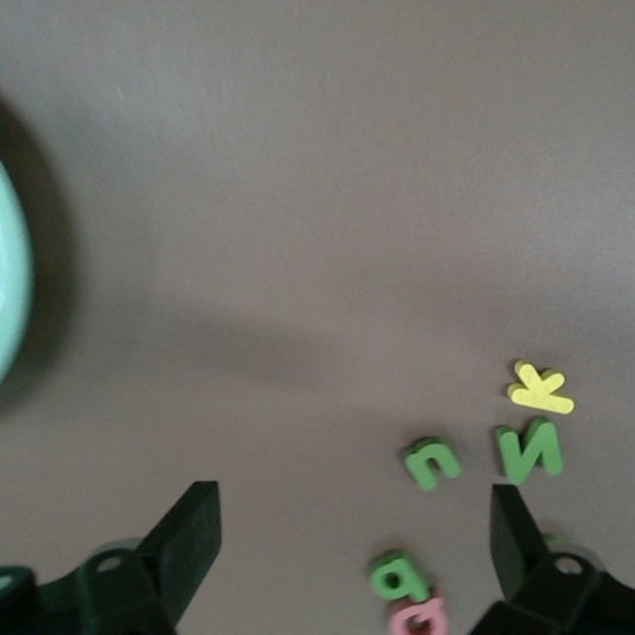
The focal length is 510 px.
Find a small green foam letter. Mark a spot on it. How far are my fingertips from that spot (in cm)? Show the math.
Where the fingertips would meet: pixel (354, 517), depth ≈ 16.4 cm
Small green foam letter: pixel (430, 450), depth ≈ 27.0 cm
Ahead = object depth - fingertip depth = 27.0 - 16.4 = 10.6 cm
Right of the fingertips ≈ 3.3 cm
Down from the fingertips ≈ 0.5 cm
Straight-line distance = sqrt(ahead^2 + right^2 + down^2) = sqrt(10.6^2 + 3.3^2 + 0.5^2) = 11.1 cm
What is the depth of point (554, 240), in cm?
25.1
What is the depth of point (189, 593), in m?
0.131
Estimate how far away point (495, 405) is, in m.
0.271
